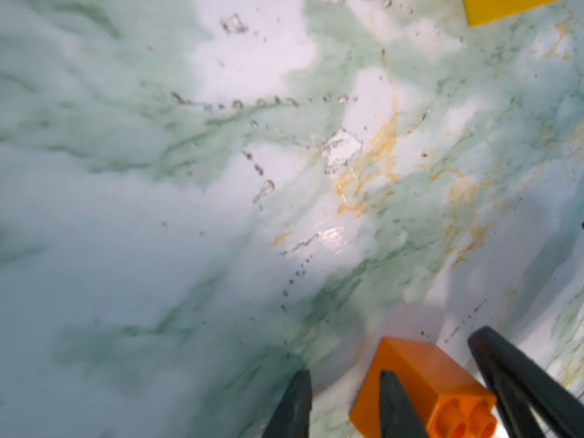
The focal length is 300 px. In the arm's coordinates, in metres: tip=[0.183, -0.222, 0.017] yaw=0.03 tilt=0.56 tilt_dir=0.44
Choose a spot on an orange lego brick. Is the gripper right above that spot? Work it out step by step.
Orange lego brick: pixel (415, 379)
Going straight down, the gripper lands at: (324, 370)
Gap right in the image ~ 0.022 m
Gap up in the image ~ 0.002 m
Image right, in the arm's axes = (cos(yaw), sin(yaw)) = (cos(0.03), sin(0.03)) = (1.000, 0.030)
Image up, in the arm's axes = (-sin(yaw), cos(yaw)) = (-0.030, 1.000)
Move = gap right * image right + gap up * image up = 0.022 * (1.000, 0.030) + 0.002 * (-0.030, 1.000) = (0.022, 0.003) m
Goal = tip + move = (0.183, -0.222) + (0.022, 0.003) = (0.205, -0.219) m
Length of the move = sqrt(0.022**2 + 0.003**2) = 0.022 m
Lined up (within 0.02 m)? 0.022 >= 0.02, so no
